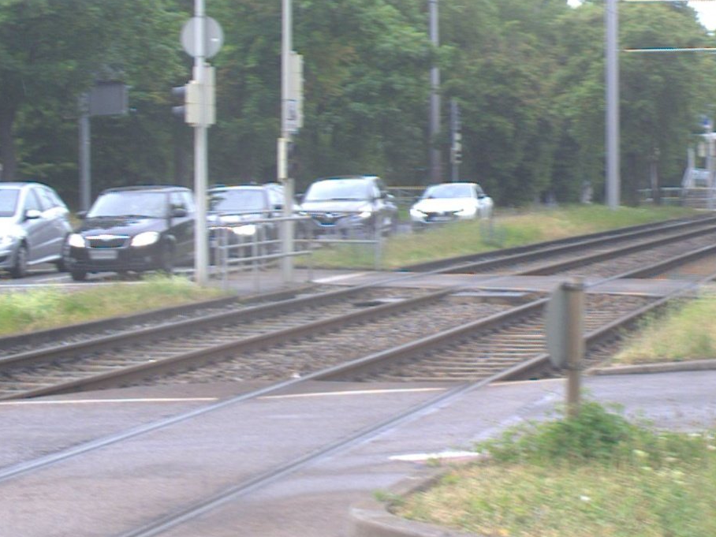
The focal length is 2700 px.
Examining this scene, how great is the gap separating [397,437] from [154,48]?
137 ft

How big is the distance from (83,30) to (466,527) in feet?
154

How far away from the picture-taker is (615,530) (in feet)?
35.1

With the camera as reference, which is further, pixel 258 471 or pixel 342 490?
pixel 258 471

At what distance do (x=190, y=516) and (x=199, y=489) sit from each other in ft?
2.97

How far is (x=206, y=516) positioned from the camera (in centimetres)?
1285

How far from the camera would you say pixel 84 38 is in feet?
187

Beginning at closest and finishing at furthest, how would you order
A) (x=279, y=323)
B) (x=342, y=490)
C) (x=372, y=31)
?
(x=342, y=490) < (x=279, y=323) < (x=372, y=31)

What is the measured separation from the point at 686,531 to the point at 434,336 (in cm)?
2038

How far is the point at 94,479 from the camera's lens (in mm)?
14668

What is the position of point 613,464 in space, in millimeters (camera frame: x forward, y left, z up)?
(12567, -1188, -908)

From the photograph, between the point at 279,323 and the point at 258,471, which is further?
the point at 279,323

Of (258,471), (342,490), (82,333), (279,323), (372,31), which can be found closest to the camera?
(342,490)

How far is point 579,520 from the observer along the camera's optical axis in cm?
1099

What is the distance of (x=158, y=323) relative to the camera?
3054 cm

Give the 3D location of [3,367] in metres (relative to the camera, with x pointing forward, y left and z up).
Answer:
(25.05, 3.28, -0.90)

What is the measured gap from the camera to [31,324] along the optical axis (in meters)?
27.7

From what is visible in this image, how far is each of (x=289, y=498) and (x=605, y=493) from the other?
2.30 meters

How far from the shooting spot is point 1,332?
26260 mm

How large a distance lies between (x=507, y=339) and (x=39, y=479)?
14.7 m

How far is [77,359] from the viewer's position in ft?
83.5

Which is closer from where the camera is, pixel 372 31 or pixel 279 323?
pixel 279 323

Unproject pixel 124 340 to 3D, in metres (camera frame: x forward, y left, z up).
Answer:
(28.85, 2.48, -0.76)
